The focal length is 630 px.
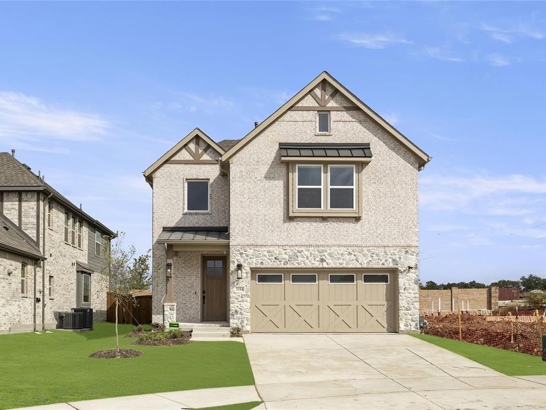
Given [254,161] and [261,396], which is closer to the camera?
[261,396]

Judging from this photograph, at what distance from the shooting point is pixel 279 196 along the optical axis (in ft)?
77.2

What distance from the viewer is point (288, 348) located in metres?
19.8

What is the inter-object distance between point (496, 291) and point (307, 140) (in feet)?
84.6

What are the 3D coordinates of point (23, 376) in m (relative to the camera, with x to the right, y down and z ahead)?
(-5.73, 3.93, 14.44)

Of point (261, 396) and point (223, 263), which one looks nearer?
point (261, 396)

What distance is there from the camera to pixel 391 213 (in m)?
23.6

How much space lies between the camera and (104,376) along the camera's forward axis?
1454cm

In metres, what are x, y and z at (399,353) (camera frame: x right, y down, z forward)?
(3.81, 4.49, 18.90)

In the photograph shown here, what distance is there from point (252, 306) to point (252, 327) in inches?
31.6

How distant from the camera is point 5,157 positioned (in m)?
29.9

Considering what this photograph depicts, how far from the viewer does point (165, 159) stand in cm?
2568

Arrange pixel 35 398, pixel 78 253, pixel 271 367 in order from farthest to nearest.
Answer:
pixel 78 253 → pixel 271 367 → pixel 35 398

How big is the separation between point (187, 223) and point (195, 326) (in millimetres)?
4253

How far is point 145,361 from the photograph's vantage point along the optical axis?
55.7 ft

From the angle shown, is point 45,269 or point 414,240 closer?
point 414,240

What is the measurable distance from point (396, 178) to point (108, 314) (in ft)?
69.4

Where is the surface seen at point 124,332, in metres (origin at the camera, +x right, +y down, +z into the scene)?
(-6.30, 5.40, 26.67)

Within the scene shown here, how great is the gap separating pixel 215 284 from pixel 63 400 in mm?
13543

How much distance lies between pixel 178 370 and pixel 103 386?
2.64 metres

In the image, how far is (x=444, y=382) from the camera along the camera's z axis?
579 inches

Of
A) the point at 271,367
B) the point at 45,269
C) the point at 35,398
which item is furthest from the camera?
the point at 45,269

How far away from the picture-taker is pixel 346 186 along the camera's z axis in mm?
23517
